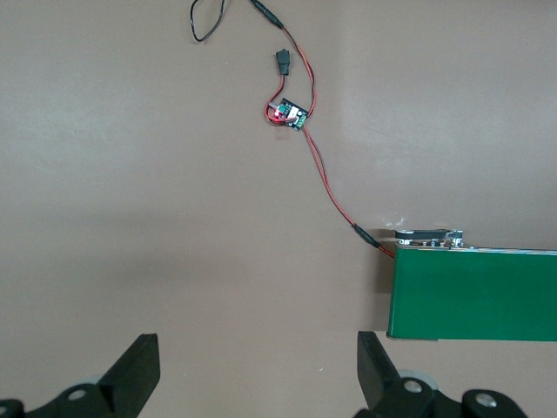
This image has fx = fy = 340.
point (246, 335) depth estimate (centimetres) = 61.1
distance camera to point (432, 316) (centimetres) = 54.2
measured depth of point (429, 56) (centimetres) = 55.5
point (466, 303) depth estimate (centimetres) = 54.1
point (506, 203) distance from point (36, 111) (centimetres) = 81.6
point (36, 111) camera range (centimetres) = 54.8
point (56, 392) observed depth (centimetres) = 61.3
